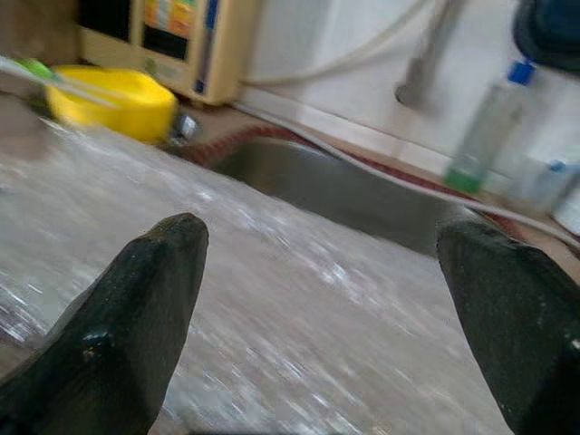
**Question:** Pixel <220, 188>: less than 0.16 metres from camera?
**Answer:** No

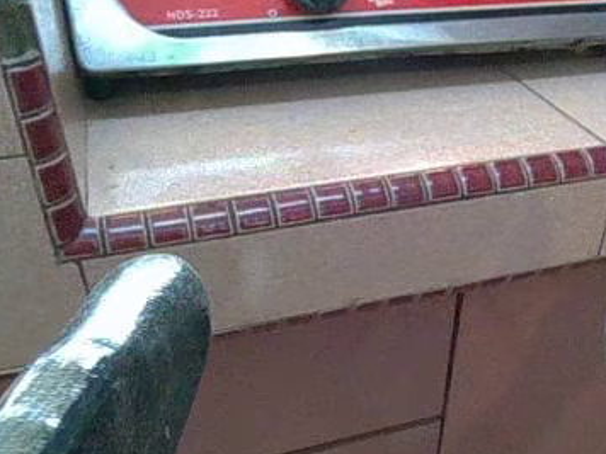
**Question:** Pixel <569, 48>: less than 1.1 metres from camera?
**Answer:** Yes

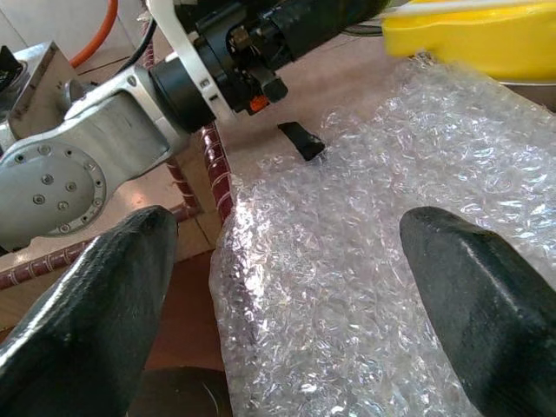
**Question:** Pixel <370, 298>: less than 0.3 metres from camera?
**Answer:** Yes

